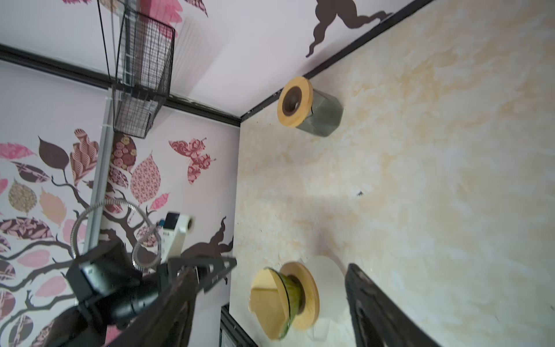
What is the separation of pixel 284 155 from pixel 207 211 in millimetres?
422

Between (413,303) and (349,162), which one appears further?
(349,162)

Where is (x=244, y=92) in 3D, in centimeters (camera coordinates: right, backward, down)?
(-9.3, -71.0, -24.8)

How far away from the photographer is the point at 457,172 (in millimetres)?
267

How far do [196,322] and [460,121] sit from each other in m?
0.94

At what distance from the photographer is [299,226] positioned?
1.629ft

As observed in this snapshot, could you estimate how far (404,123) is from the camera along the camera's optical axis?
12.97 inches

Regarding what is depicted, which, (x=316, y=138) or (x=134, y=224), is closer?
(x=316, y=138)

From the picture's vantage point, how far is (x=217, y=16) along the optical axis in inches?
17.07

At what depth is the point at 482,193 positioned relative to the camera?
0.24m

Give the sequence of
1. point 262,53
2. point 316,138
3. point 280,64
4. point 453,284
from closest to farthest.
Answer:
point 453,284, point 316,138, point 262,53, point 280,64

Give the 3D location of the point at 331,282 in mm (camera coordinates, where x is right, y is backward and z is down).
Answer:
(125, -390, 221)

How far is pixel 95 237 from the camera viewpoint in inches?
22.29

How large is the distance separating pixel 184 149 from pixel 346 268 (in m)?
0.67

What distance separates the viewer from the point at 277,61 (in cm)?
55.3

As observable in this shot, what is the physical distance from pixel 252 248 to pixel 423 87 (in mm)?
598

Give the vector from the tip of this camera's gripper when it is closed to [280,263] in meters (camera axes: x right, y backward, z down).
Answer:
(0.032, -0.441, 0.204)

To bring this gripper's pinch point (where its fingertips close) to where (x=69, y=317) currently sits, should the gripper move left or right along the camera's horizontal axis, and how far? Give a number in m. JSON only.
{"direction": "left", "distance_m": 0.295}

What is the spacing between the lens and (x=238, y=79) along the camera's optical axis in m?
0.64

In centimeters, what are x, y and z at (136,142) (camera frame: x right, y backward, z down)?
(-46.1, -67.7, -7.1)

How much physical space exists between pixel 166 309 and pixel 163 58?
2.144 feet

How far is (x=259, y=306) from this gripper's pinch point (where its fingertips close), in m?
0.31

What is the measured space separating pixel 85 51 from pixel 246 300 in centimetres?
84.4

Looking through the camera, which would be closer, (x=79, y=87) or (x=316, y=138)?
(x=316, y=138)

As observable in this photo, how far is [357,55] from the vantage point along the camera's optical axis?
0.42m

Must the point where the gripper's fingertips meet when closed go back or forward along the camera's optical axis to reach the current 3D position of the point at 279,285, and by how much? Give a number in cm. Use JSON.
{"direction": "forward", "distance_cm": 20.9}

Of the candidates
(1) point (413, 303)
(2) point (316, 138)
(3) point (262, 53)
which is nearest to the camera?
(1) point (413, 303)
